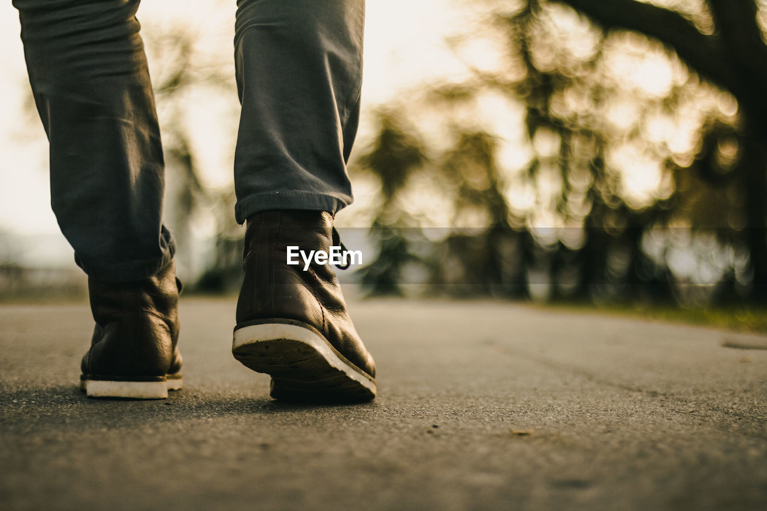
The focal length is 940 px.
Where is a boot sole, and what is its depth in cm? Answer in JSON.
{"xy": [301, 362], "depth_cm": 79.5}
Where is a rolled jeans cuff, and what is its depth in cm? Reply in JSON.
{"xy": [288, 203], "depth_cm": 81.0}
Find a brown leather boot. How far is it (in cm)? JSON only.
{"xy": [298, 313], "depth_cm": 79.2}
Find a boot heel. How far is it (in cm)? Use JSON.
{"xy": [126, 389], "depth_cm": 86.9}
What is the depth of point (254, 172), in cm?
81.2
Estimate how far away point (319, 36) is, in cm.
84.0
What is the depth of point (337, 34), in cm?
85.4
